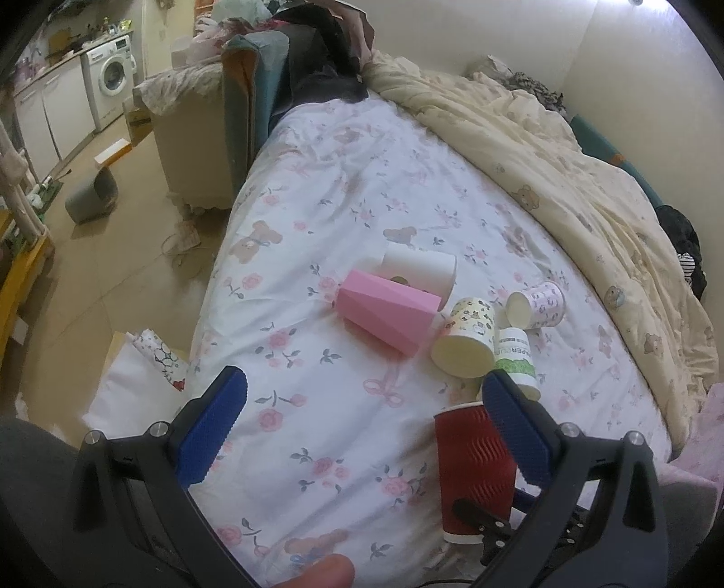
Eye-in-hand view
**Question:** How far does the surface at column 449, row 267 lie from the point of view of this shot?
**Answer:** 11.5 inches

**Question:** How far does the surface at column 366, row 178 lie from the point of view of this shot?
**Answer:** 17.3 inches

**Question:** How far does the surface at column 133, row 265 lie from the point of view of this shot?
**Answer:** 29.7 inches

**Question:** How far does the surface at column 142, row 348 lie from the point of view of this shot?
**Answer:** 19.1 inches

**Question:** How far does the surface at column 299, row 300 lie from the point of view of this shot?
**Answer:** 11.5 inches

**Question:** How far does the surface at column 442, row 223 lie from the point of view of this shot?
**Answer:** 17.2 inches

